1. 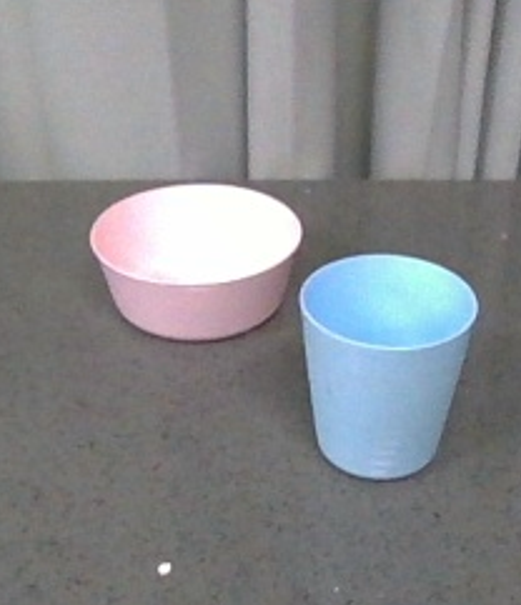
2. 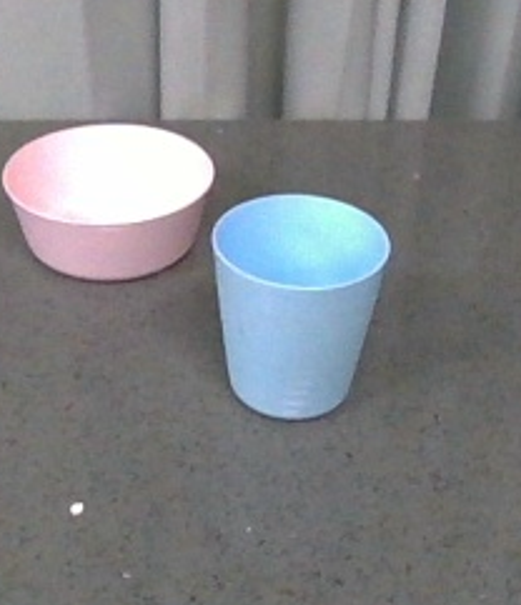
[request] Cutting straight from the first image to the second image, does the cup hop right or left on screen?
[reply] left
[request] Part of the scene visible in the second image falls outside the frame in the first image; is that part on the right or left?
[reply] right
